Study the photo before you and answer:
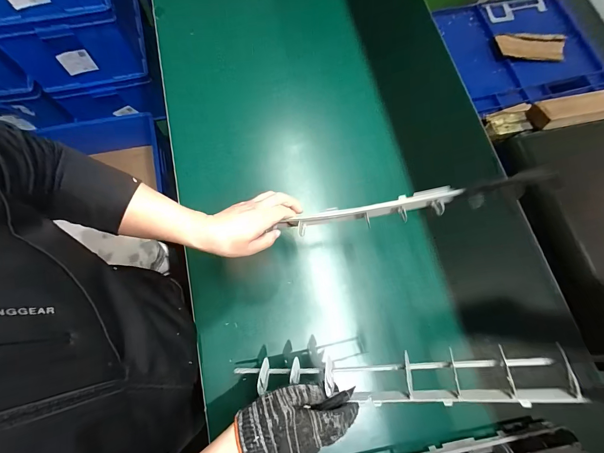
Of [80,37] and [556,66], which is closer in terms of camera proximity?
[556,66]

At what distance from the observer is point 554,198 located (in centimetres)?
55.5

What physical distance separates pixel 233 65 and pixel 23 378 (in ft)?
2.814

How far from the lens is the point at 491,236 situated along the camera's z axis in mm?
523

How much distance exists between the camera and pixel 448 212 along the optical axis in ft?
1.781

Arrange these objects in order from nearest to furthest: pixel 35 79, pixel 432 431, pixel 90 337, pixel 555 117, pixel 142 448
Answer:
1. pixel 90 337
2. pixel 142 448
3. pixel 432 431
4. pixel 555 117
5. pixel 35 79

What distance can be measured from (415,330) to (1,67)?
1.599 meters

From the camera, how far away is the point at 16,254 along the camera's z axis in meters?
0.201

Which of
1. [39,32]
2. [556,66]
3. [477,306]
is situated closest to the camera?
[477,306]

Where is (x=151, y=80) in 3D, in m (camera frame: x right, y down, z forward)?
(-0.645, -0.624, 1.285)

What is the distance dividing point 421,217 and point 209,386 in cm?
44.1

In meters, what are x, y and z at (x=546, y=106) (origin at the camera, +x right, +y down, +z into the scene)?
(0.467, -0.228, 0.573)

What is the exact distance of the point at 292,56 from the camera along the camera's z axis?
0.770 meters

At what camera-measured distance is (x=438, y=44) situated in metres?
0.666

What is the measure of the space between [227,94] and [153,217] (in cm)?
64.4

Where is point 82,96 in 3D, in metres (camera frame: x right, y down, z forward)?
(-0.931, -0.553, 1.276)

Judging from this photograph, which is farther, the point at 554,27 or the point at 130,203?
the point at 554,27

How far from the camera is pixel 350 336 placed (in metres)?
0.476

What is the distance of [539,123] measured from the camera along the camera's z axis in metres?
0.594

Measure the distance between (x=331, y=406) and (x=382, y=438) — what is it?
0.175 metres

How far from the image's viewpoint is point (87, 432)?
202mm

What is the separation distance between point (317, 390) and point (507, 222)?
1.371ft

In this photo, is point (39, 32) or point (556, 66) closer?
point (556, 66)
